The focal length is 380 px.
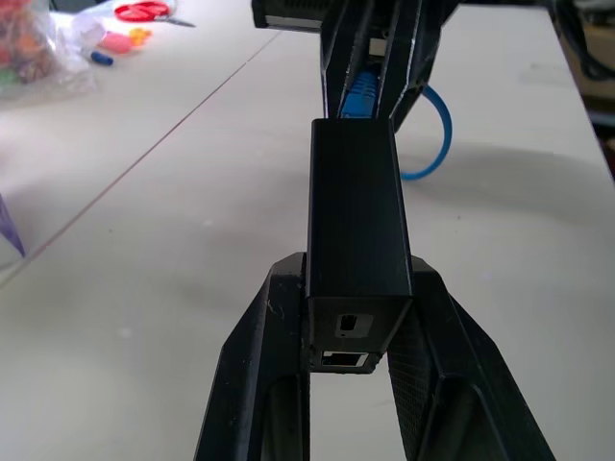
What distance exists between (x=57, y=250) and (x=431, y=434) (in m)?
0.27

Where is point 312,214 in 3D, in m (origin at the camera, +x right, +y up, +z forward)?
(0.001, 0.004, 0.075)

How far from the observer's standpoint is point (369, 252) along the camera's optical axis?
0.227ft

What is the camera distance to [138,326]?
0.21 metres

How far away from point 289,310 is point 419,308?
2.4cm

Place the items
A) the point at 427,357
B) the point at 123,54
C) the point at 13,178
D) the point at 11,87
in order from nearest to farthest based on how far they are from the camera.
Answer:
the point at 427,357
the point at 13,178
the point at 11,87
the point at 123,54

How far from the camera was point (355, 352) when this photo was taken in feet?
0.28

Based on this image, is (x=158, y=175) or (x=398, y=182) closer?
(x=398, y=182)

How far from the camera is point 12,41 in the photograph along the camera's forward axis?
383mm

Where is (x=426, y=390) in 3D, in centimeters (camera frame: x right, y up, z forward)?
(2.0, -2.6, 6.3)

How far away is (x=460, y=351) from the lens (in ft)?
0.20

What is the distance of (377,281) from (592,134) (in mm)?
380

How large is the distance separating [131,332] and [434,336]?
0.19 metres

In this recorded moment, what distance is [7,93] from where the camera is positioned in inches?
15.38

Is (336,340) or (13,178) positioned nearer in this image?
(336,340)

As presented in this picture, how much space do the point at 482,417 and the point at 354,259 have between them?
0.03 meters

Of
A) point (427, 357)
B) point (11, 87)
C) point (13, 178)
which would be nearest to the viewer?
point (427, 357)

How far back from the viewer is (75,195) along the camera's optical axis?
294 millimetres

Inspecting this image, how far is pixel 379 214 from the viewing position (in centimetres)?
7.4

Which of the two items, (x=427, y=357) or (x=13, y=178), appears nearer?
(x=427, y=357)

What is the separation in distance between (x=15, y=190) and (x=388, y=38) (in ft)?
1.06

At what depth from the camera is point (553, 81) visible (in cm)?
41.7

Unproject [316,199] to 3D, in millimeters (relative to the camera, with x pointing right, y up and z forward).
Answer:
(2, 7, 76)
